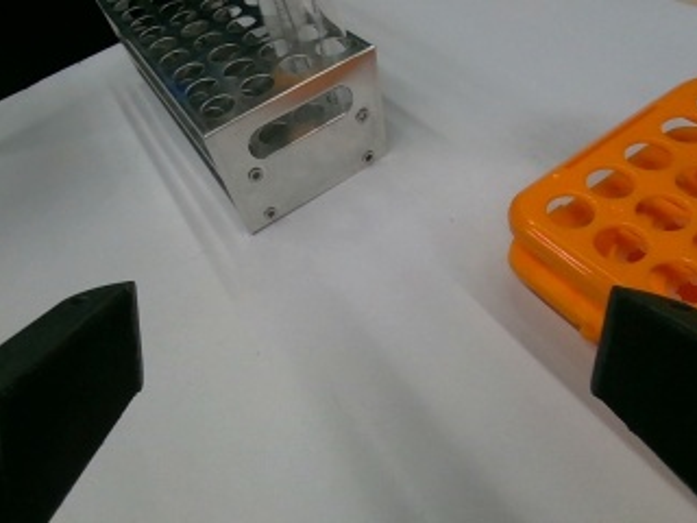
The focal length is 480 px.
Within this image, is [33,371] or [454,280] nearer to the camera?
[33,371]

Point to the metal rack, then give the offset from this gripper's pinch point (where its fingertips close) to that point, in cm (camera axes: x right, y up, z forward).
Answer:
(292,107), offset (-3.0, 8.6, 13.0)

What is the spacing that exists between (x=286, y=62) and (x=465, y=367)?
18.0cm

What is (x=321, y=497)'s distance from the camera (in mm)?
190

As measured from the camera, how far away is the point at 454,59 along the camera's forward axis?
353mm

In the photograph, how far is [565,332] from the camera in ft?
0.706

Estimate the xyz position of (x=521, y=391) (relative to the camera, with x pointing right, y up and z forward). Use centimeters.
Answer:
(7.2, -5.4, 20.3)

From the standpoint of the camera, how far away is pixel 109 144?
0.369m

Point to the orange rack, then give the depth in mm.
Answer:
(685,219), 185 mm

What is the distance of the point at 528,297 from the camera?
0.228m

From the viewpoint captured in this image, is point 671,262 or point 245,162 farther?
point 245,162

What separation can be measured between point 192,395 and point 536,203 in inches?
7.07

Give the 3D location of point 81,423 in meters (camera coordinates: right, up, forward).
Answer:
(-0.041, -0.025, 0.070)

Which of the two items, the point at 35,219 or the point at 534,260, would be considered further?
the point at 35,219

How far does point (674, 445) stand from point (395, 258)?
182 mm

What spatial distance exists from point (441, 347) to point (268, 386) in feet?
0.271

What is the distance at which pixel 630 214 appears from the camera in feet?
0.619

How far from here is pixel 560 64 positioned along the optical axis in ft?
1.073

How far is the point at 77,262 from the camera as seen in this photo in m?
0.297
